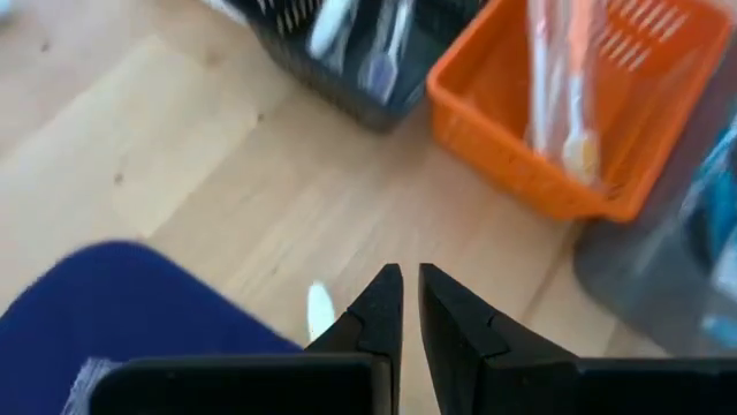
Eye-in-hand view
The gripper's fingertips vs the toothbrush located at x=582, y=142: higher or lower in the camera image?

lower

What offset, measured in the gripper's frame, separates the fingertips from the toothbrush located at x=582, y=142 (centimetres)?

right 10, up 2 and forward 11

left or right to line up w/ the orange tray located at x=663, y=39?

right

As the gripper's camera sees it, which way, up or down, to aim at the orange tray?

up

